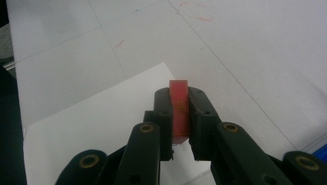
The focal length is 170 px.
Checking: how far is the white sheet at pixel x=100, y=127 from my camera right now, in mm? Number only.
149

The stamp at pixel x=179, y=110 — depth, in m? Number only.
0.095

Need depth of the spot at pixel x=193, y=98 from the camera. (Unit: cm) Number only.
9.1

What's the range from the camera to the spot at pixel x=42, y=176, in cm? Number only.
13.5

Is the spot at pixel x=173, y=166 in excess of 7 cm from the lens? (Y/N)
Y

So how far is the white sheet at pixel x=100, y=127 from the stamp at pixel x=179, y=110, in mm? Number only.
87

